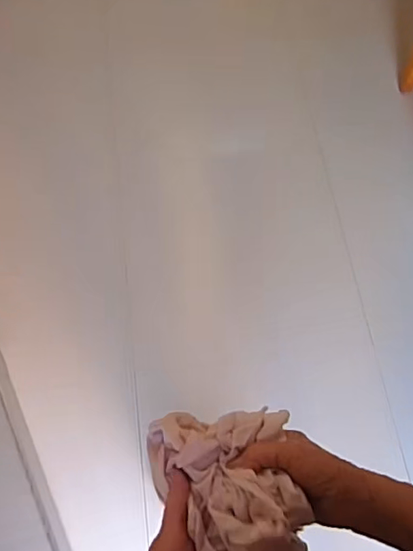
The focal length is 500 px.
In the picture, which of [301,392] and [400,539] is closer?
[400,539]

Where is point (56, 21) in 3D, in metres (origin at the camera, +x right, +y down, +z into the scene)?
(-0.554, -0.953, 1.915)

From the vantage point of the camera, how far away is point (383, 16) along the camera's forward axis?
1.799 metres

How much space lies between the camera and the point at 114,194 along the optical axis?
57.85 inches

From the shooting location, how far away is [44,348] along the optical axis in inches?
53.83

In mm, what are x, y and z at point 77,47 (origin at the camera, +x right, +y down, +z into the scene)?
(-484, -870, 1946)

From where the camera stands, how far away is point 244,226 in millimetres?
1352

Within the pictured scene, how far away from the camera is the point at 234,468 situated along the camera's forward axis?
0.417 metres

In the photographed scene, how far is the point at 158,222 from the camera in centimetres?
135.1

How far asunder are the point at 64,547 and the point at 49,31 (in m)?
1.740

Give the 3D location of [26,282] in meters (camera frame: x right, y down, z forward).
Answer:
(-0.488, 0.019, 1.419)

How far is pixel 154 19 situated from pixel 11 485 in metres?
1.764

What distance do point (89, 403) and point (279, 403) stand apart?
19.43 inches

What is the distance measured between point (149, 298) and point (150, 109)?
65.4 centimetres

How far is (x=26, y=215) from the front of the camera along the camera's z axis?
1.471 metres

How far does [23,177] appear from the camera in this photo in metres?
1.530

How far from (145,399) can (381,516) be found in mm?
943

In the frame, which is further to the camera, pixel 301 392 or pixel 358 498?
pixel 301 392

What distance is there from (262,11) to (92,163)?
1062 millimetres

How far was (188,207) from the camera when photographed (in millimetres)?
1358
